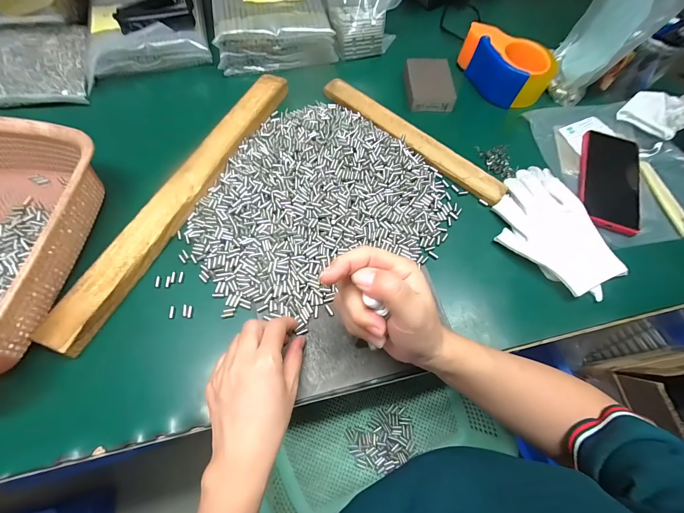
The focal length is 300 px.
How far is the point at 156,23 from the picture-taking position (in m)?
0.45

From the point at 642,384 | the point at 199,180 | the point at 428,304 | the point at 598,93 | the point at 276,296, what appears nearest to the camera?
the point at 428,304

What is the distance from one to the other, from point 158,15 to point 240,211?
354 mm

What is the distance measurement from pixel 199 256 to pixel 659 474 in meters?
0.43

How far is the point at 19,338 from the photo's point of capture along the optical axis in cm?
29.1

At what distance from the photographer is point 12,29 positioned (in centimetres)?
48.9

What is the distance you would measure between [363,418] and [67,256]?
1.343 feet

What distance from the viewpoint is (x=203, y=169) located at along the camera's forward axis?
0.39 metres

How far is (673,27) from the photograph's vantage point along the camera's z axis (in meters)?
0.42

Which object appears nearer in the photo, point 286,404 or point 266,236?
point 286,404

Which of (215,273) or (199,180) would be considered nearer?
(215,273)

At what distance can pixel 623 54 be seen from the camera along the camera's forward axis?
438mm

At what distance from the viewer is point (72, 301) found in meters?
0.31

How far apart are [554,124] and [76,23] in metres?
0.82

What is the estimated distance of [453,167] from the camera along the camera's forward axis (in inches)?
16.52

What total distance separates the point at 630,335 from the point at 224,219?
2.534 feet

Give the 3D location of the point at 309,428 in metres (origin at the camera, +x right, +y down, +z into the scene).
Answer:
(-0.043, 0.233, 0.406)

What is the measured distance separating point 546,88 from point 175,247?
619 mm

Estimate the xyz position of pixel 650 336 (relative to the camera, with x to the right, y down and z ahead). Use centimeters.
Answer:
(60.1, 15.7, 58.7)

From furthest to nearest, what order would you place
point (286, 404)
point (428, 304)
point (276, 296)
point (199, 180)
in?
point (199, 180), point (276, 296), point (286, 404), point (428, 304)

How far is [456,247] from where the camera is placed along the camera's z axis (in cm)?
38.6

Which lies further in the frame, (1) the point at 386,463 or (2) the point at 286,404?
(1) the point at 386,463

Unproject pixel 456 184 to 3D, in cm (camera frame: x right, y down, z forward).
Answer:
(16.0, -10.1, 42.1)
